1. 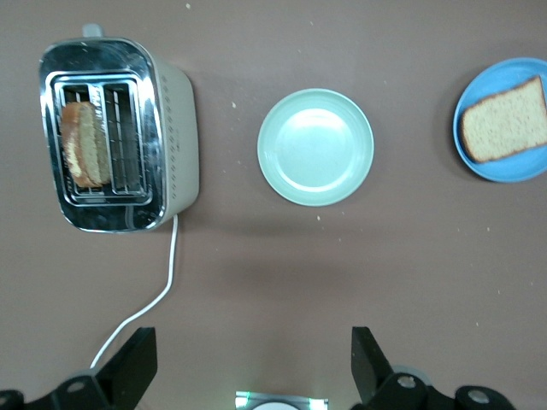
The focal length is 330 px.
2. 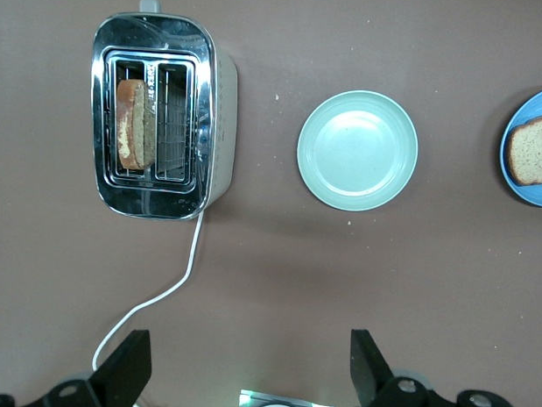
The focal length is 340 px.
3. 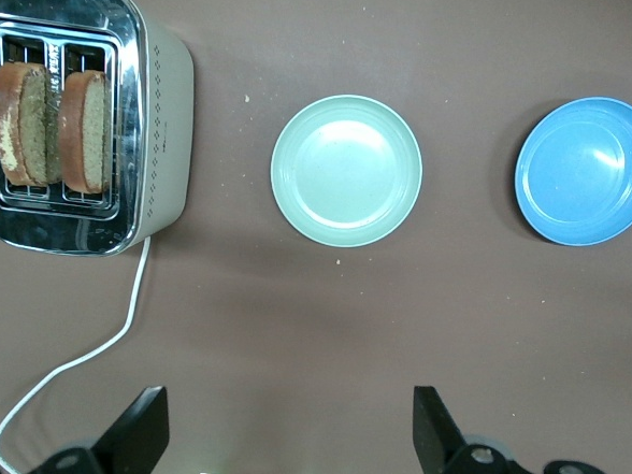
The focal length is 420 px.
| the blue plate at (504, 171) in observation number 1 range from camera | 0.570 m. |
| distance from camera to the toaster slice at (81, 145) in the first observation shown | 0.387 m. |
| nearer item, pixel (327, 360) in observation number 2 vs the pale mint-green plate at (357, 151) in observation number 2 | The pale mint-green plate at (357, 151) in observation number 2. |
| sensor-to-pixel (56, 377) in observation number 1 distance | 0.712 m. |
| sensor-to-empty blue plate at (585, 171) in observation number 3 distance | 0.567 m. |
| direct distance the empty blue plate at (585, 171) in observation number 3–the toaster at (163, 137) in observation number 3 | 0.546 m. |
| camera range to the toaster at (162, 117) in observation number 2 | 0.436 m. |
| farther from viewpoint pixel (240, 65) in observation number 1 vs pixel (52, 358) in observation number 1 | Pixel (52, 358) in observation number 1. |
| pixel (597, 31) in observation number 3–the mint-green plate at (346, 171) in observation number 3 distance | 0.374 m. |
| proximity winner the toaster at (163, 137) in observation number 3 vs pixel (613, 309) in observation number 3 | The toaster at (163, 137) in observation number 3. |
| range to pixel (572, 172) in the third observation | 0.567 m. |
